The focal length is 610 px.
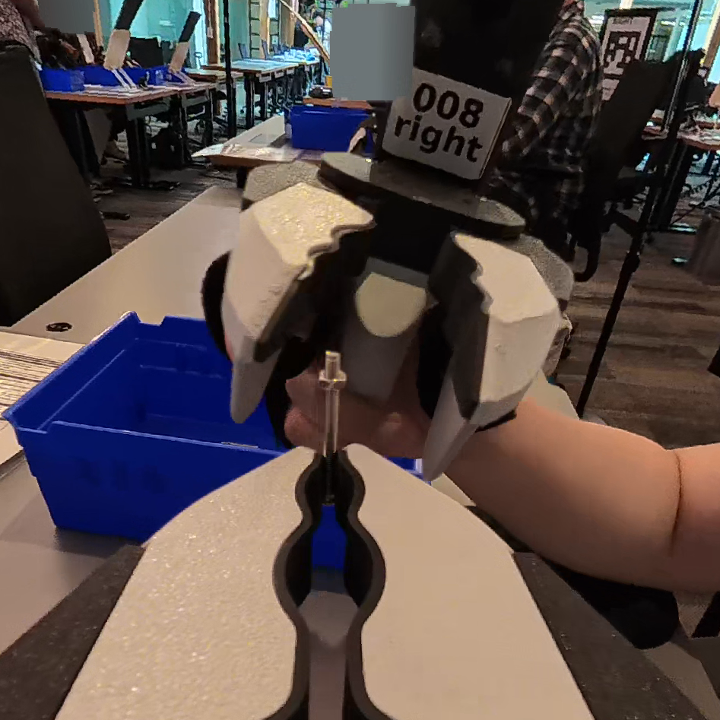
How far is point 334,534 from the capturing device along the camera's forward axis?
0.413 m

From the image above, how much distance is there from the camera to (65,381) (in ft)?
1.543

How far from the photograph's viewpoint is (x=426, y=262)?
0.214 meters

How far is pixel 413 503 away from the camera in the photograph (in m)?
0.105

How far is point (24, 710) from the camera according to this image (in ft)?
0.200

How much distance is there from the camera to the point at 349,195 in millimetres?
211

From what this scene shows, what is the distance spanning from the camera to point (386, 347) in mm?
214

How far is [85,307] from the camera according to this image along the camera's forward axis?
973mm
